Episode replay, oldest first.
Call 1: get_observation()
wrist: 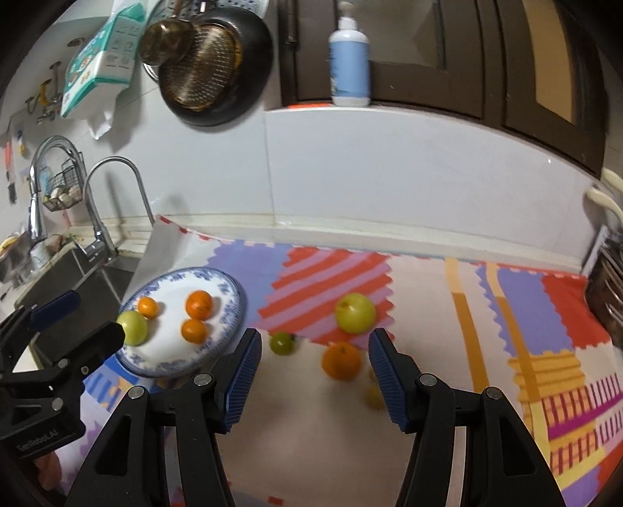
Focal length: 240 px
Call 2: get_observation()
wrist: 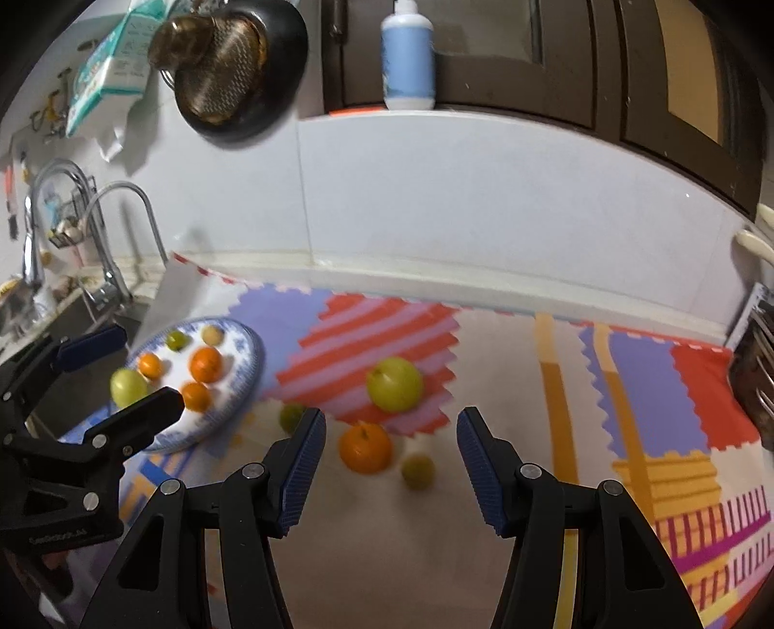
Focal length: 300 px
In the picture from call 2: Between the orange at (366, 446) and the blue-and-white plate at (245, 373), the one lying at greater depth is the blue-and-white plate.
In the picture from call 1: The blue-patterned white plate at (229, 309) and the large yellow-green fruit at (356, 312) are 17 cm apart.
